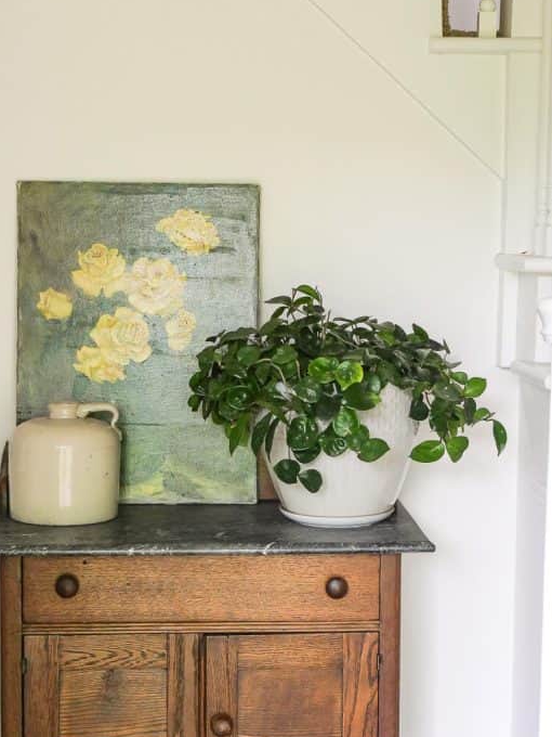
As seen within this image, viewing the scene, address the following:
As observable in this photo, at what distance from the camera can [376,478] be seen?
2242 mm

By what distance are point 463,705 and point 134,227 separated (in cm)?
124

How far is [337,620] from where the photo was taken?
2216 millimetres

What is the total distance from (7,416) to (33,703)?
634 mm

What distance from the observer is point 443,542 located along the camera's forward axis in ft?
8.64

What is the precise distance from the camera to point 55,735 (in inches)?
87.4

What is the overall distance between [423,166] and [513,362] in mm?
450

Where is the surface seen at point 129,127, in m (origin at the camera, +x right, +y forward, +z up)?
(-0.30, 2.55, 0.49)

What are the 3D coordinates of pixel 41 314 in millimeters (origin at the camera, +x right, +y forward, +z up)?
(-479, 2553, 109)

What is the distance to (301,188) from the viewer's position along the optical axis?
2.57 meters

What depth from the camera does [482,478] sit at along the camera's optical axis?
2627 millimetres

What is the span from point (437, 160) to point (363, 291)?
1.02 ft

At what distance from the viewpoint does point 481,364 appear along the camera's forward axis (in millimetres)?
2601

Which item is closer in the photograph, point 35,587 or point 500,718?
point 35,587

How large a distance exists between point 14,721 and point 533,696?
102 centimetres

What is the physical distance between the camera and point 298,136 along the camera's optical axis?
8.39 feet

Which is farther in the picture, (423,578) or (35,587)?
(423,578)

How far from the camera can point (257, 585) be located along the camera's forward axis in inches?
87.3

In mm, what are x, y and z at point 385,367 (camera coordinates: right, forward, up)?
(190, 2132, 1)

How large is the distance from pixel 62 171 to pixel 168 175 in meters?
0.22
